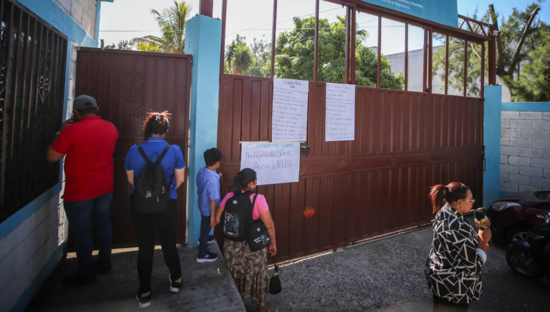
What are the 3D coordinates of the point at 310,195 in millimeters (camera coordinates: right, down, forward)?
(531, 588, 4645)

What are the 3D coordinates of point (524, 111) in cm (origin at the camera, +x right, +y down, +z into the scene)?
(587, -106, 725)

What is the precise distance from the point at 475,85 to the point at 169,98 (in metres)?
15.8

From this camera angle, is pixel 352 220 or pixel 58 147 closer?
pixel 58 147

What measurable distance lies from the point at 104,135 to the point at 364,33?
20.3m

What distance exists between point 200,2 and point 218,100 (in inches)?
46.0

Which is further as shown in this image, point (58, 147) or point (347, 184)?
point (347, 184)

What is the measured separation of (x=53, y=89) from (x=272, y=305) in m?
3.16

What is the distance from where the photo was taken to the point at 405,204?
581 centimetres

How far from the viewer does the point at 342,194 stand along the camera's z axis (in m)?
4.97

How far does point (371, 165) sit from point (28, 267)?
4.66 metres

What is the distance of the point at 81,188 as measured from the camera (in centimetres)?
270

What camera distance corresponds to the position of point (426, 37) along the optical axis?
19.4 feet

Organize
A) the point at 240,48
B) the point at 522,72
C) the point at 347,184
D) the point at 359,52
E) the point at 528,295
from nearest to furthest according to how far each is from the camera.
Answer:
1. the point at 528,295
2. the point at 347,184
3. the point at 522,72
4. the point at 359,52
5. the point at 240,48

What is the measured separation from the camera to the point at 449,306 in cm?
250

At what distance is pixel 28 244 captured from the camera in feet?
8.45

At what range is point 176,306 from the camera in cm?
255

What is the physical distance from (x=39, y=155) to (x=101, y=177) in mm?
553

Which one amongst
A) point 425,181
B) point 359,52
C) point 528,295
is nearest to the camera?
point 528,295

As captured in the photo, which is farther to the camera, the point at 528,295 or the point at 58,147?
the point at 528,295

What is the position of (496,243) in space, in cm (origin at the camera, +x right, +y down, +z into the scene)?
(373, 148, 520)

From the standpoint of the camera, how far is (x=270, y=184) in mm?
4285

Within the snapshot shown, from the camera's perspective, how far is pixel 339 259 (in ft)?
15.0
